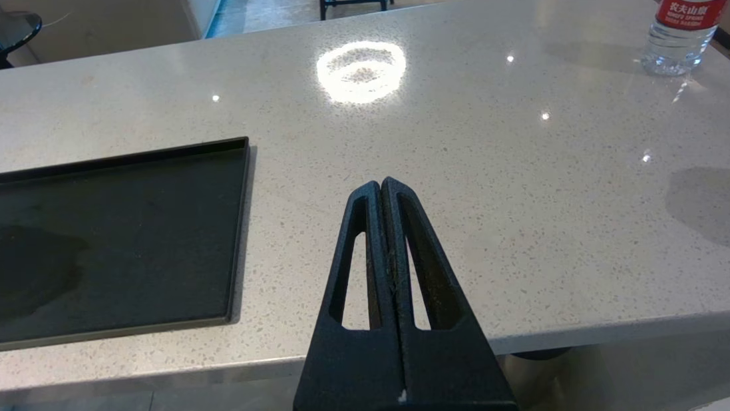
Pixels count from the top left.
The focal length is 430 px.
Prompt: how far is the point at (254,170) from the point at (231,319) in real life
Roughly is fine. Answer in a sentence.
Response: I'd say 19 centimeters.

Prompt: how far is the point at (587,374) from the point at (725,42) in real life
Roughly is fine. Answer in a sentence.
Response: I'd say 196 centimeters.

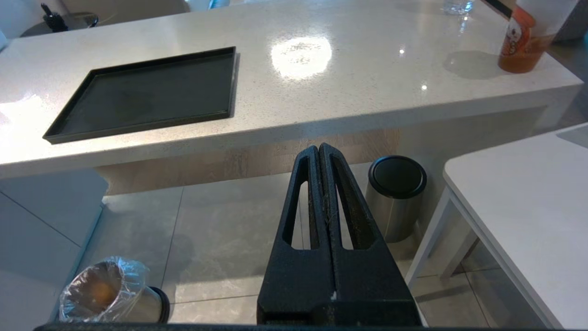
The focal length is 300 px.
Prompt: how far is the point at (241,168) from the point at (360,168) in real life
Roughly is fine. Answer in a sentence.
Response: I'd say 62 centimeters.

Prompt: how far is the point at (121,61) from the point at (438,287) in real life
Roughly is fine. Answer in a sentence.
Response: I'd say 125 centimeters.

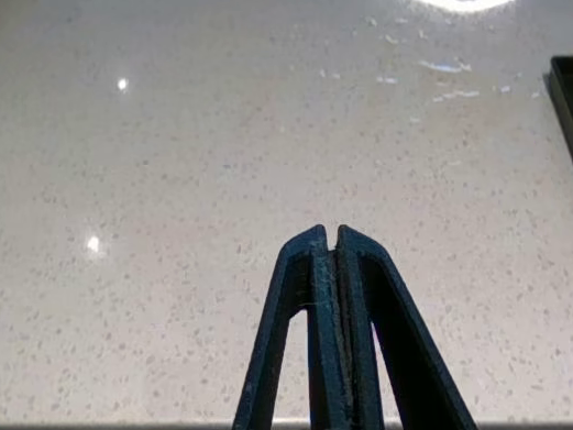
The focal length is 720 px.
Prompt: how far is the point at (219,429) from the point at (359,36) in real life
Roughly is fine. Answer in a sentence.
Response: I'd say 35 centimeters.

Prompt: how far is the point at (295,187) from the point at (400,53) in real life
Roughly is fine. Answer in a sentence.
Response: I'd say 17 centimeters.

